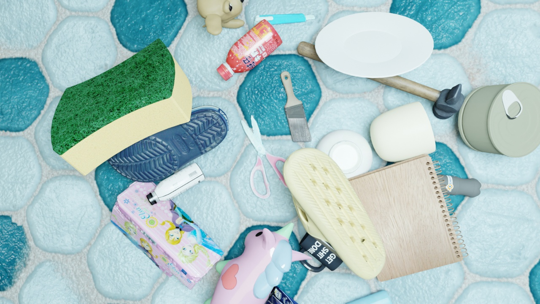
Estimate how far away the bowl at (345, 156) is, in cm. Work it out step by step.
Edges: (328, 133), (368, 171)
Actual size ~ 10.5 cm
Apparent size = sqrt((368 - 328)**2 + (171 - 133)**2) = 55 px
Focal length ~ 390 px
Distance = focal length * actual size / apparent size = 390 * 10.5 / 55 = 74.5 cm
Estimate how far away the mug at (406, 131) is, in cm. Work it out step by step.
Edges: (371, 142), (431, 125)
Actual size ~ 11.5 cm
Apparent size = sqrt((431 - 371)**2 + (142 - 125)**2) = 62 px
Distance = focal length * actual size / apparent size = 390 * 11.5 / 62 = 72.3 cm
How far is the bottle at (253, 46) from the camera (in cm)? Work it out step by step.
Edges: (220, 75), (274, 28)
Actual size ~ 14.2 cm
Apparent size = sqrt((274 - 220)**2 + (75 - 28)**2) = 72 px
Distance = focal length * actual size / apparent size = 390 * 14.2 / 72 = 76.9 cm
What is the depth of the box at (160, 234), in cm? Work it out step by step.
Edges: (122, 191), (207, 272)
Actual size ~ 23.9 cm
Apparent size = sqrt((207 - 122)**2 + (272 - 191)**2) = 117 px
Distance = focal length * actual size / apparent size = 390 * 23.9 / 117 = 79.7 cm
